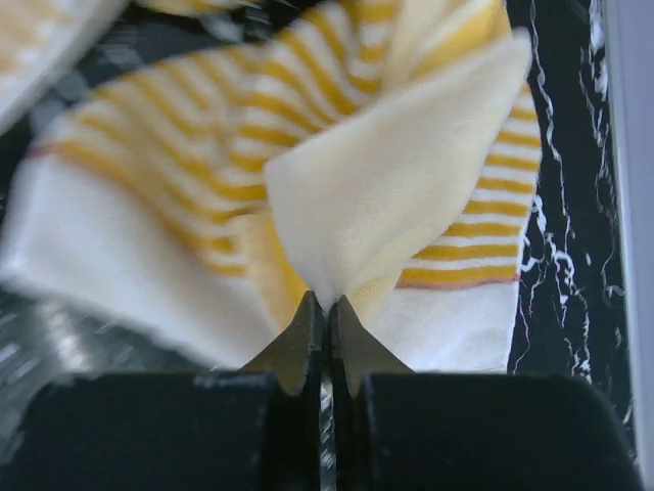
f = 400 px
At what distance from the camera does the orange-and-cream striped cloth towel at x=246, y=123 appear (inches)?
About 7.9 inches.

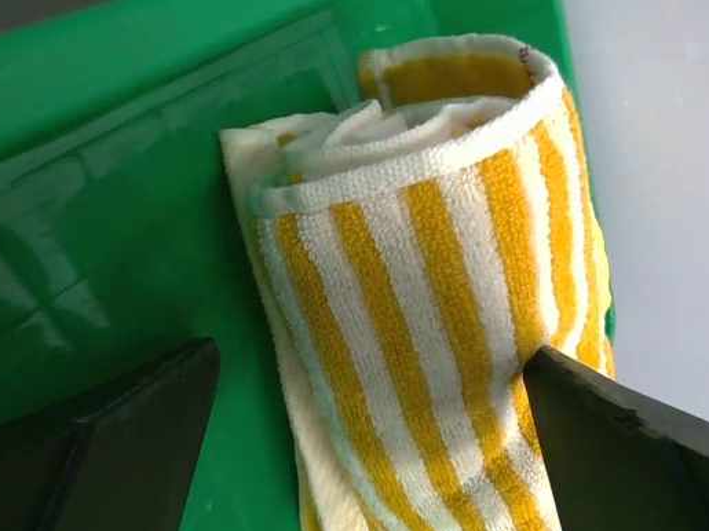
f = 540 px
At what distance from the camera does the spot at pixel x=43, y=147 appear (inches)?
About 4.9 inches.

